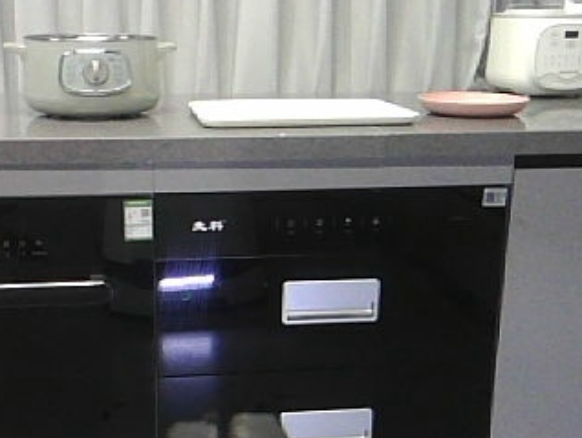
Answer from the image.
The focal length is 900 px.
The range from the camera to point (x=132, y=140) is 4 feet.
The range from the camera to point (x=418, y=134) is 5 feet.
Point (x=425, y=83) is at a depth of 7 feet.
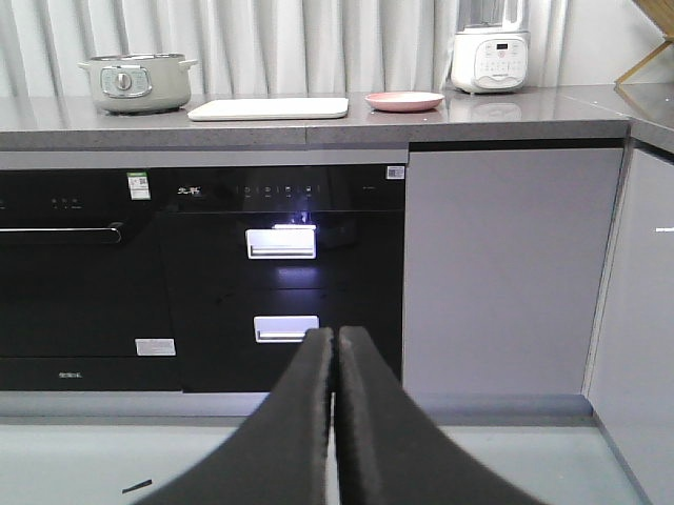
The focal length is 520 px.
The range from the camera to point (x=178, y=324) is 4 feet.
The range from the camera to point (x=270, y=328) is 4 feet.
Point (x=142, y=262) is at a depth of 4 feet.
